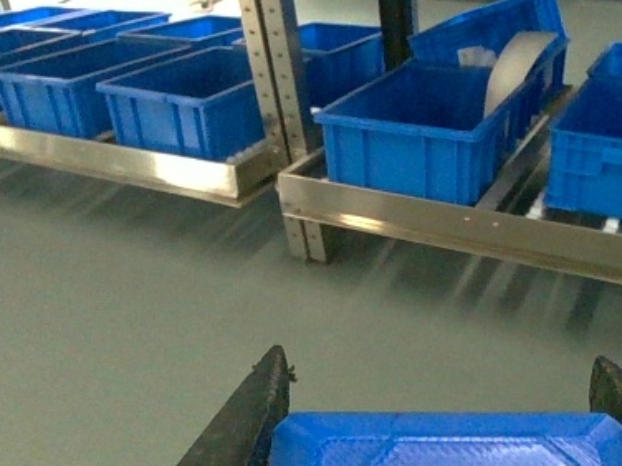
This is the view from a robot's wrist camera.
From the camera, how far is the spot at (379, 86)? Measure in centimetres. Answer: 158.1 centimetres.
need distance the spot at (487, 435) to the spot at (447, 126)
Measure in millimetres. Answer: 1710 millimetres.
